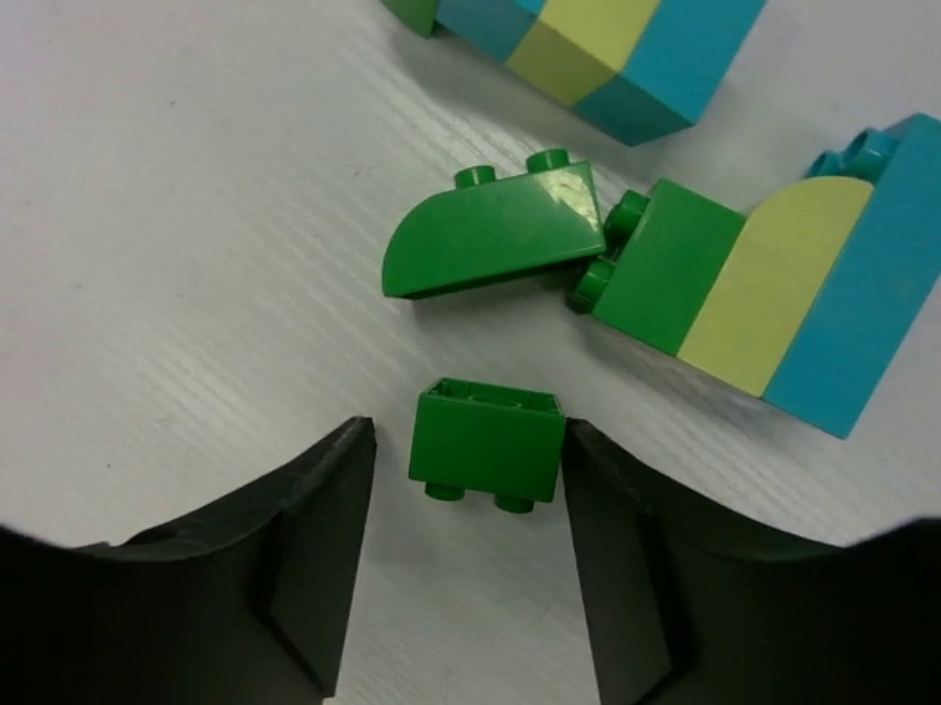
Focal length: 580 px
### How far would my fingertips travel in a straight line to get to the green brick at (488, 439)? I need it in cm. A rough figure will do. Spell it out.
Three centimetres.

